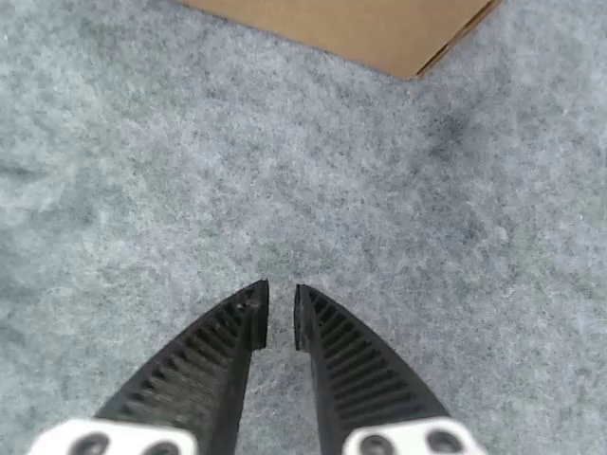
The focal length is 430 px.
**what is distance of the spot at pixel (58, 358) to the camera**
Roughly 16.9 cm from the viewpoint.

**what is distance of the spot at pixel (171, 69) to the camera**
Roughly 19.7 cm from the viewpoint.

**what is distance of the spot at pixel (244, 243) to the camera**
Roughly 19.9 cm from the viewpoint.

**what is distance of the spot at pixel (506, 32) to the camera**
Roughly 23.4 cm from the viewpoint.

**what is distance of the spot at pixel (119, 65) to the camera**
Roughly 19.2 cm from the viewpoint.

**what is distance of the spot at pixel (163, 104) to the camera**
Roughly 19.6 cm from the viewpoint.

